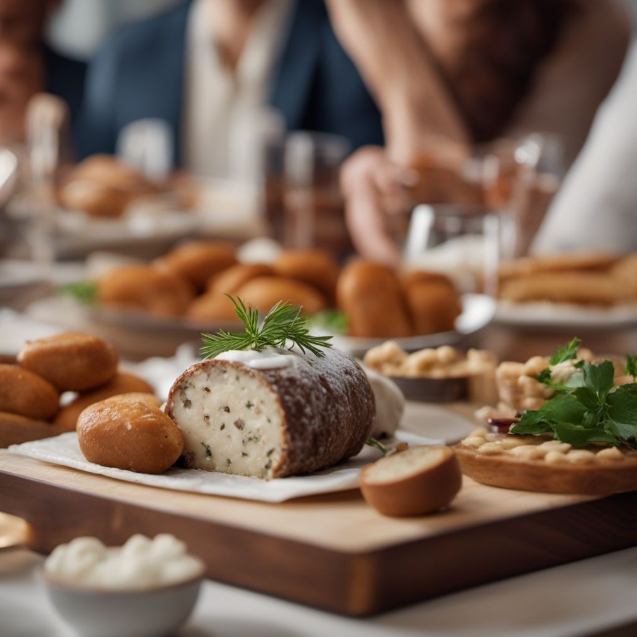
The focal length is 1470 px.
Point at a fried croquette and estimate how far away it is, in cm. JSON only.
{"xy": [129, 435], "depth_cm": 79.3}
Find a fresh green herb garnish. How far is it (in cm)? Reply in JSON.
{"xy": [266, 334], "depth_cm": 81.8}
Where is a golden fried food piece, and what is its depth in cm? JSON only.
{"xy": [565, 288], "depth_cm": 140.2}
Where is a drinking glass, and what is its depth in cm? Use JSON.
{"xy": [308, 192], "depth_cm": 167.4}
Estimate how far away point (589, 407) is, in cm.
81.1
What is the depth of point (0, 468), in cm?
80.6
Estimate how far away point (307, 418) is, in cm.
78.6
